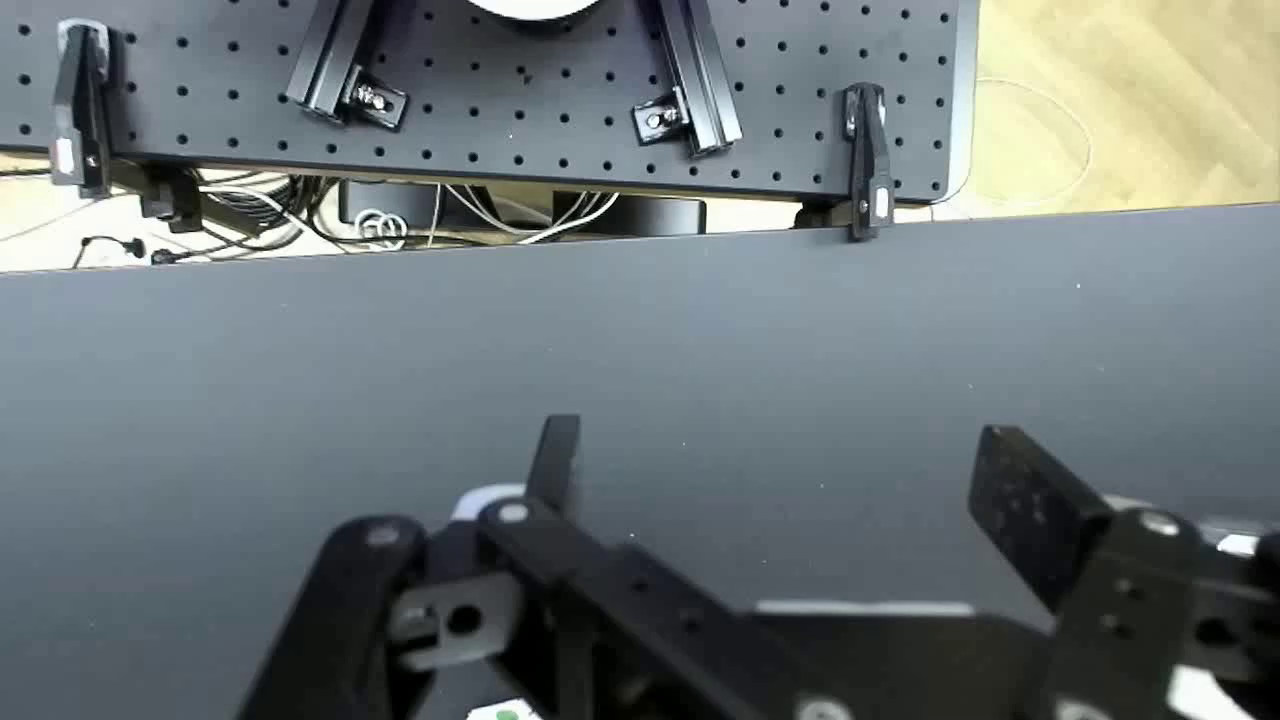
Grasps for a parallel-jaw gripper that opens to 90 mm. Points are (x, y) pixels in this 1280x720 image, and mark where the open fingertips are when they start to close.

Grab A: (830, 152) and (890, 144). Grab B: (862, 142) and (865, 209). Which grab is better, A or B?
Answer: A

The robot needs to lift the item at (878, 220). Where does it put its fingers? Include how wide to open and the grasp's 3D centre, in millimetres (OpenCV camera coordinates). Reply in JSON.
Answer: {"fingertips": [[821, 133], [910, 216]], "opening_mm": 89, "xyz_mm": [159, -135, 525]}

